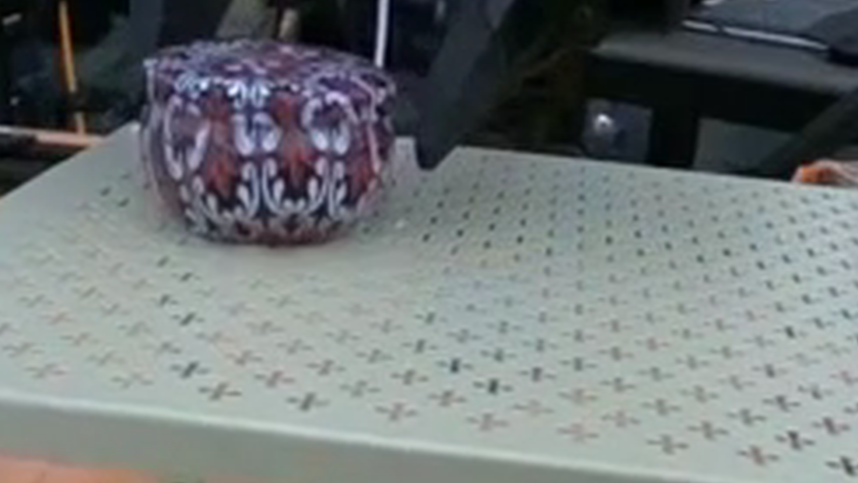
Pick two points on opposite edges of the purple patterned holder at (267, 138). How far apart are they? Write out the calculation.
Real size ≈ 5.6 cm
Opposite edges: (145, 143), (393, 143)
Size in pixels = 393 - 145 = 248 px
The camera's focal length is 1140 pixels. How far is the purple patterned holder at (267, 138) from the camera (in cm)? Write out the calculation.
Distance from the camera = focal length * real size / size in pixels = 1140 * 5.6 / 248 = 25.7 cm
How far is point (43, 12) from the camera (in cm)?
203.0
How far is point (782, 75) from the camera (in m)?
1.210
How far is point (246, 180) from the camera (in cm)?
25.1
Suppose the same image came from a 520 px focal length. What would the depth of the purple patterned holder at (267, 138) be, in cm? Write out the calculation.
Distance from the camera = focal length * real size / size in pixels = 520 * 5.6 / 248 = 11.7 cm
